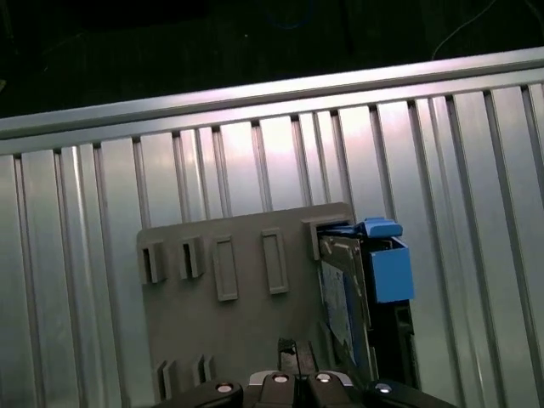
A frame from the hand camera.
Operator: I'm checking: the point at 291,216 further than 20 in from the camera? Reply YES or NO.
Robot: NO.
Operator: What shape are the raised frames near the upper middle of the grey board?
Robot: Upright rectangles
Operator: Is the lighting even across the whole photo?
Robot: No, the top of the photo is very dark while the ridged surface below it is bright.
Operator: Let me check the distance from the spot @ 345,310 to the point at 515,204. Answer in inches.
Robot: About 9.2 in.
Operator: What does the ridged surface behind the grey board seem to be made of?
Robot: It seems to be made of shiny, silvery metal.
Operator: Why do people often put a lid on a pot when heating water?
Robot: A lid keeps heat in, so the water boils sooner.
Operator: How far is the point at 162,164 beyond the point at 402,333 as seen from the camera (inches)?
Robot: About 6.1 in.
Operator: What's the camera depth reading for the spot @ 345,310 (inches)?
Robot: About 8.7 in.
